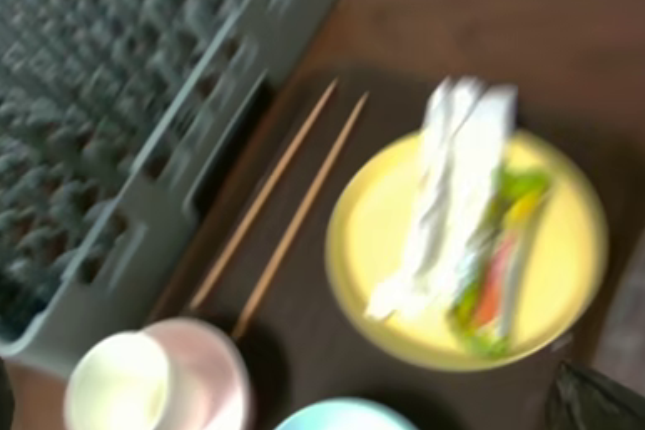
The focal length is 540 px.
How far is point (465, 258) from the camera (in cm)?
39.0
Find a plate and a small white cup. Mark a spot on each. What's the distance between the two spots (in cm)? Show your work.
Plate: pixel (375, 206), depth ≈ 44.0 cm
Small white cup: pixel (134, 407), depth ≈ 37.6 cm
Gap in the image plane ≈ 22.7 cm
Depth gap = 44.0 - 37.6 = 6.4 cm
Straight-line distance = √(gap in the image plane² + depth gap²) = √(22.7² + 6.4²) = 23.6 cm
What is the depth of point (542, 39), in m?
0.46
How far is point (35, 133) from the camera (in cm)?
60.7
